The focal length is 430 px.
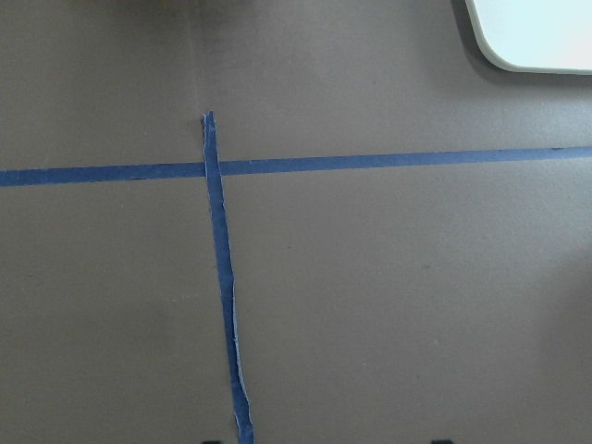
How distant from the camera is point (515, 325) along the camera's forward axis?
0.322m

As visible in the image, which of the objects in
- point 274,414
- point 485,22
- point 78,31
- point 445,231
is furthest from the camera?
point 485,22

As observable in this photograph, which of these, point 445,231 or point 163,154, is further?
point 445,231

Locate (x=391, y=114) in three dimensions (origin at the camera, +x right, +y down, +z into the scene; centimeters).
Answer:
(7.4, -8.6, 33.5)

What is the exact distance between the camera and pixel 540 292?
13.22 inches

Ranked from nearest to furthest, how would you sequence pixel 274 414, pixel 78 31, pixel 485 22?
1. pixel 274 414
2. pixel 78 31
3. pixel 485 22

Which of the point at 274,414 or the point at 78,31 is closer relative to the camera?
the point at 274,414

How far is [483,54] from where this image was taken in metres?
0.377

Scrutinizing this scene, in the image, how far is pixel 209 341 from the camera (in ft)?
0.845

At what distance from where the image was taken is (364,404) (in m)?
0.276

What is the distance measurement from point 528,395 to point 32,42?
41.4 cm

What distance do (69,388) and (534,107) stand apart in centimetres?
41.3

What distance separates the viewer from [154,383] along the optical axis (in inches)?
9.60

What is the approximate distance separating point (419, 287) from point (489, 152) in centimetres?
13.6

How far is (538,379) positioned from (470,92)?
0.765ft

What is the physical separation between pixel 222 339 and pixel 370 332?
98 mm

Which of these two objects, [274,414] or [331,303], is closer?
[274,414]

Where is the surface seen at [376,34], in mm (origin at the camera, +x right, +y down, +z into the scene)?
(65, -154, 349)

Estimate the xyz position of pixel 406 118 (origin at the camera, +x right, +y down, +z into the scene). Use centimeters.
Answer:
(8.6, -8.3, 33.8)

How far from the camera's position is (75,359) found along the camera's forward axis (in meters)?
0.235

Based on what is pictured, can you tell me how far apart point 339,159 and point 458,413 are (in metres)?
0.194

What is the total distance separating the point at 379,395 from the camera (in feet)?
0.917

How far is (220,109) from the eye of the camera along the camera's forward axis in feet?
0.966
